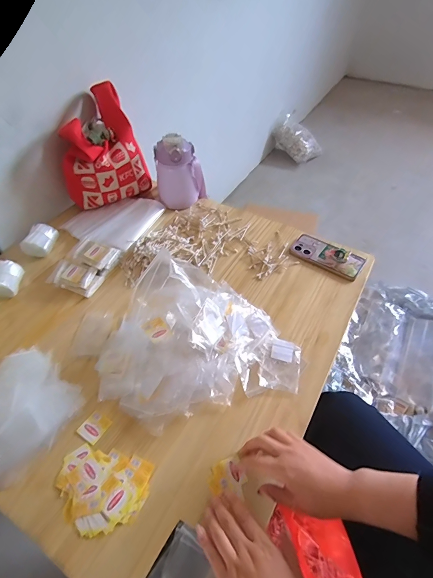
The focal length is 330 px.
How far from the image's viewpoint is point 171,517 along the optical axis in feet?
1.585

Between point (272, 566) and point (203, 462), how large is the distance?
7.09 inches

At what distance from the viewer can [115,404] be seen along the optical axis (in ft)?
1.829

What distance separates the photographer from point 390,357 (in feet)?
3.404

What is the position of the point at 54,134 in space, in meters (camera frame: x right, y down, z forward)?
(-0.403, -0.382, 0.830)

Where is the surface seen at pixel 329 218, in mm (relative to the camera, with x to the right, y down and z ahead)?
(584, -365, 1727)

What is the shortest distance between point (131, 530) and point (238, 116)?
182.4 cm

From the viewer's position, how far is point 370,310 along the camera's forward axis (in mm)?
1146

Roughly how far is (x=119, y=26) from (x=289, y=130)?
1067 millimetres

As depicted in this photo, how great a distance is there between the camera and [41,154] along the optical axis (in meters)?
0.819

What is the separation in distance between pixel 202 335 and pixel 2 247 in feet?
1.817

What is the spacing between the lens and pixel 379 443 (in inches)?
21.35

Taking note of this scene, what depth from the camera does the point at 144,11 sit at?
4.744 feet

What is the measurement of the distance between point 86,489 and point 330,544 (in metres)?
0.511

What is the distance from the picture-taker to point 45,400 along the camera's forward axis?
54.8 cm

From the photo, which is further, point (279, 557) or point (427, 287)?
point (427, 287)

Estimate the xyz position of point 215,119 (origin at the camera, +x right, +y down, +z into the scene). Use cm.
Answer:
(-0.4, -90.5, 179.0)

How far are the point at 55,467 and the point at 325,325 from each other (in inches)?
20.54

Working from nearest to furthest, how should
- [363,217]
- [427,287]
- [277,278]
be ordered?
[277,278]
[427,287]
[363,217]

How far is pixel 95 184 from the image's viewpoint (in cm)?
83.7

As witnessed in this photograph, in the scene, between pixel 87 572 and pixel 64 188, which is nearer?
pixel 87 572

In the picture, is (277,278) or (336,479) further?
(277,278)

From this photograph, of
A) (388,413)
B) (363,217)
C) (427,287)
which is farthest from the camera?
(363,217)
